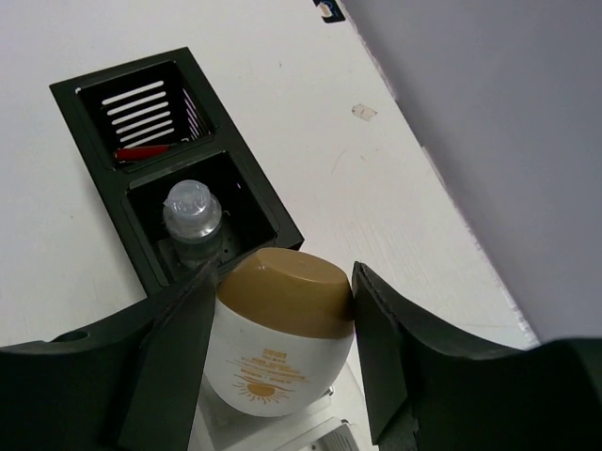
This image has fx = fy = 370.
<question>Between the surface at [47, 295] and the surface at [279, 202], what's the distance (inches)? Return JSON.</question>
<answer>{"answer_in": 9.5}</answer>
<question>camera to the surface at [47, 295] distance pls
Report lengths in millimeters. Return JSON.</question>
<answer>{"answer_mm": 331}</answer>
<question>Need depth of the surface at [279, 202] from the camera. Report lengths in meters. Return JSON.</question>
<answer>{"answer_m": 0.261}</answer>
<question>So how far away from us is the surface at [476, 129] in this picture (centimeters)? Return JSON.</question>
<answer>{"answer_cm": 40.3}</answer>
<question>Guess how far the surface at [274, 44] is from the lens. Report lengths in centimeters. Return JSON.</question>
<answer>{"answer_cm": 48.5}</answer>
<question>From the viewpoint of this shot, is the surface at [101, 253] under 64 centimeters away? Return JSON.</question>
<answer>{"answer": true}</answer>
